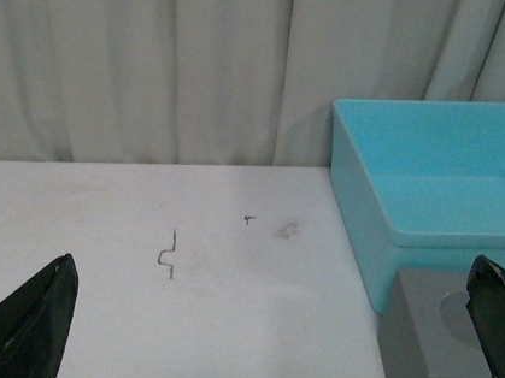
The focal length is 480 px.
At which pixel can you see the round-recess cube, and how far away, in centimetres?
430,370, 27.7 cm

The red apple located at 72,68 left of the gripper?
Not in view.

